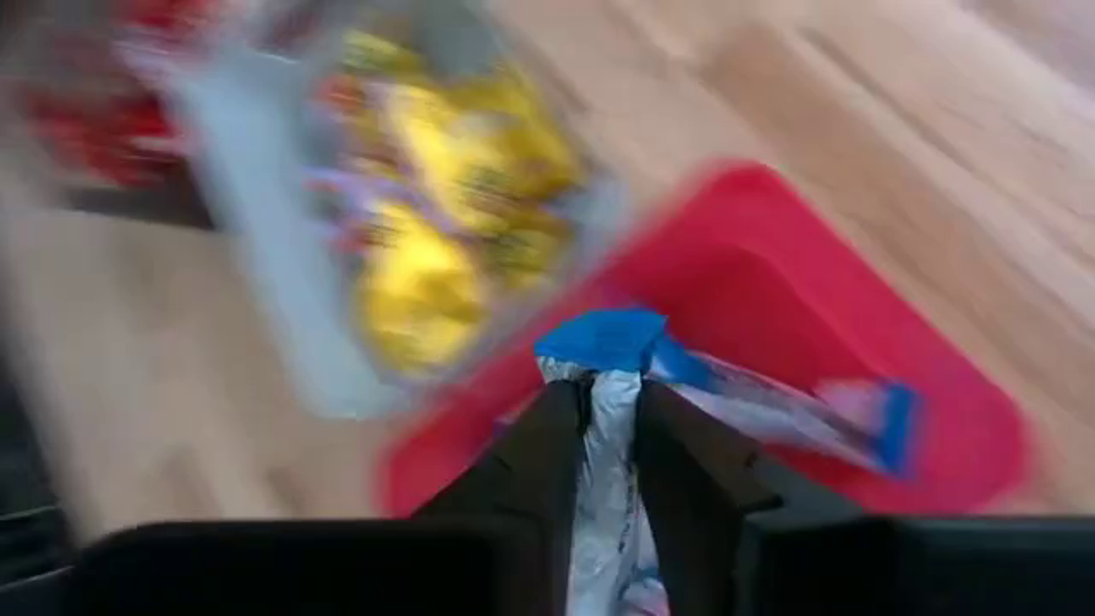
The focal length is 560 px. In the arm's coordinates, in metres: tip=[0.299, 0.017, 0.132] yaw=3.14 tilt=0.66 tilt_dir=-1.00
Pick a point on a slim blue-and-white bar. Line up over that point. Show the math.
Slim blue-and-white bar: pixel (603, 426)
Spot straight below the gripper: (611, 401)
Gap right in the image ≈ 0.001 m
Gap up in the image ≈ -0.004 m
Image right, in the arm's axes = (cos(yaw), sin(yaw)) = (cos(3.14), sin(3.14)) = (-1.000, 0.002)
Image up, in the arm's axes = (-sin(yaw), cos(yaw)) = (-0.002, -1.000)
Move = gap right × image right + gap up × image up = 0.001 × (-1.000, 0.002) + (-0.004) × (-0.002, -1.000) = (-0.001, 0.004) m
Target = tip + move = (0.299, 0.017) + (-0.001, 0.004) = (0.298, 0.021) m
Length of the move = √((-0.001)² + 0.004²) = 0.004 m
Lined up already (within 0.02 m)? 0.004 < 0.02, so yes
